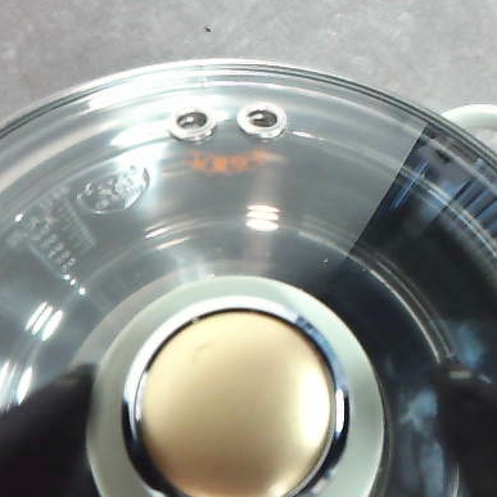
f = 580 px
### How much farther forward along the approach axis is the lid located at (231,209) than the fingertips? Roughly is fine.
~10 centimeters

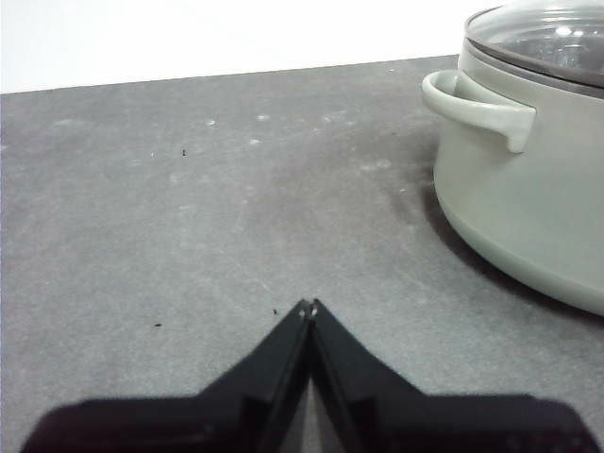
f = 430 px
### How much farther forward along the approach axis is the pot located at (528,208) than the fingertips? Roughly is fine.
~11 centimeters

